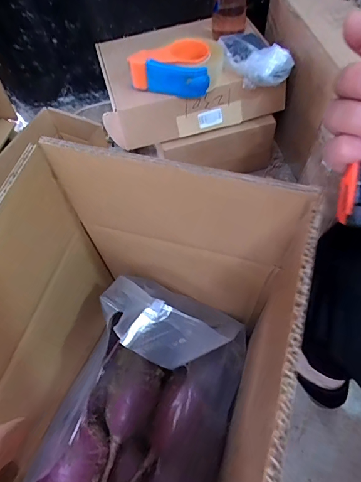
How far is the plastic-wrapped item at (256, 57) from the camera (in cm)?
70.7
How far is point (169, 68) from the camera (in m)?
0.651
